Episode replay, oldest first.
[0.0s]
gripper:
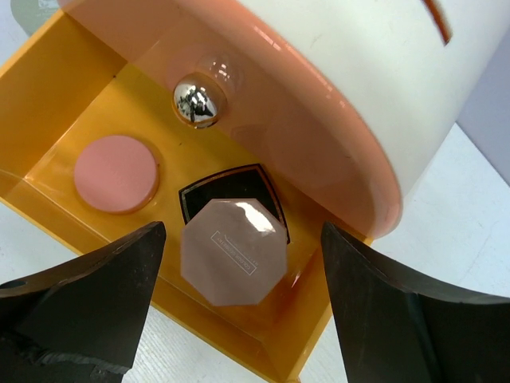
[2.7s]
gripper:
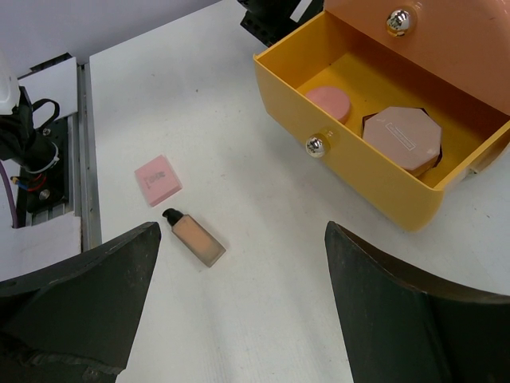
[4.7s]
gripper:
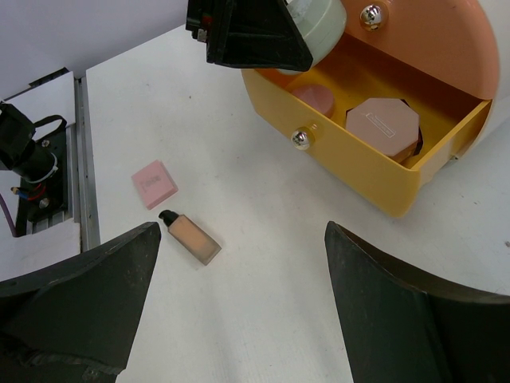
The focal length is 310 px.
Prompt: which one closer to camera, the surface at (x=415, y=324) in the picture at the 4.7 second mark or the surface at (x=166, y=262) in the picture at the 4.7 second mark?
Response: the surface at (x=415, y=324) in the picture at the 4.7 second mark

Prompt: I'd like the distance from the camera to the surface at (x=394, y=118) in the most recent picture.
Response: approx. 0.281 m

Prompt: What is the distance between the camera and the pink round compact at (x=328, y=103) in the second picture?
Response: approx. 0.342 m

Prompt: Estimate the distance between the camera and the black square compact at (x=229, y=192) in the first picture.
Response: approx. 0.218 m

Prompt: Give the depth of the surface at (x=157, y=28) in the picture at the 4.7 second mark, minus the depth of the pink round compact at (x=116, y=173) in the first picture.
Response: 0.527 m

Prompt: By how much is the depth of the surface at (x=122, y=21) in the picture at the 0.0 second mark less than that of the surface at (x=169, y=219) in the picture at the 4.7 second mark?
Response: 0.303 m

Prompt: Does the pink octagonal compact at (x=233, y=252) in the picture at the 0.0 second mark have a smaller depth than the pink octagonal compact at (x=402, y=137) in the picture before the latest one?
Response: yes

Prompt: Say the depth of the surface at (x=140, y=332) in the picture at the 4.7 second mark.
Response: approx. 0.391 m

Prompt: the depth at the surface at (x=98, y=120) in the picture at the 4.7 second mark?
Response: approx. 0.620 m

